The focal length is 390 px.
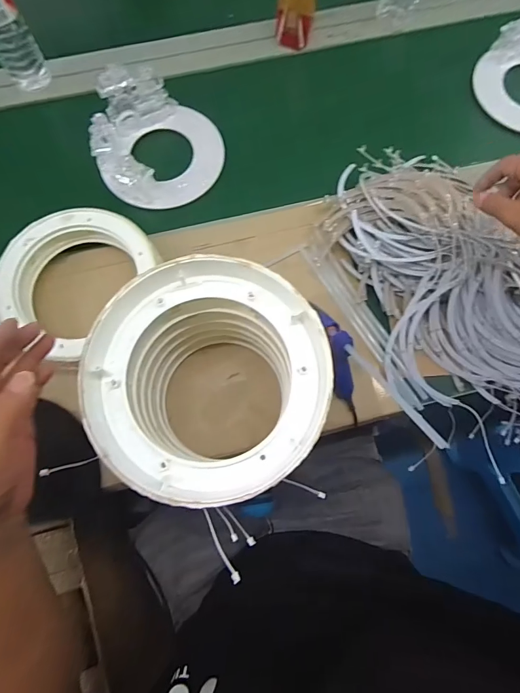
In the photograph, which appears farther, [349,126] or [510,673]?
[349,126]

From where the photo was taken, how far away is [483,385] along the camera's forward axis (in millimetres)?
513

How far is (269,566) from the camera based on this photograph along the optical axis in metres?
0.431

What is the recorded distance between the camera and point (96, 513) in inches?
23.89

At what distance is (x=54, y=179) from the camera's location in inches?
28.70

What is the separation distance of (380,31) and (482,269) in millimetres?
512

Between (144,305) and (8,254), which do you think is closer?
(144,305)

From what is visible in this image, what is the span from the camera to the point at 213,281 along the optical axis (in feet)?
1.277

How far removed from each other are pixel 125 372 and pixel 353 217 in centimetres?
36.5

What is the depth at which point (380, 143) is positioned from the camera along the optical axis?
30.34 inches

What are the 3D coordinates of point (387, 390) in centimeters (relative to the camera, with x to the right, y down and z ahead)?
(17.2, 6.0, 52.1)

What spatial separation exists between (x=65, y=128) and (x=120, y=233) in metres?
0.366

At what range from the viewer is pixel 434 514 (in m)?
1.224

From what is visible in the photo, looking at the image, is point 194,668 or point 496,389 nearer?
point 194,668

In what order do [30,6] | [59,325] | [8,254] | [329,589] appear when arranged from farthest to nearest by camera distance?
[30,6] → [59,325] → [8,254] → [329,589]

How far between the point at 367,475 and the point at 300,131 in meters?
0.648

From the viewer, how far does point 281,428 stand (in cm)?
35.2

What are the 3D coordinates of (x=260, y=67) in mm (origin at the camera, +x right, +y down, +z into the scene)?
(1, -493, 682)

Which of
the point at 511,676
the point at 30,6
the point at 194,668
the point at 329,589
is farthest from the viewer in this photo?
the point at 30,6

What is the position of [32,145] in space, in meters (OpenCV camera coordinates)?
(-0.404, -0.356, 0.686)

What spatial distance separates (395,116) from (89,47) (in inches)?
27.35

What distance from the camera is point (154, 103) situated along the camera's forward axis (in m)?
0.618

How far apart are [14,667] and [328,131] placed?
88.9 cm
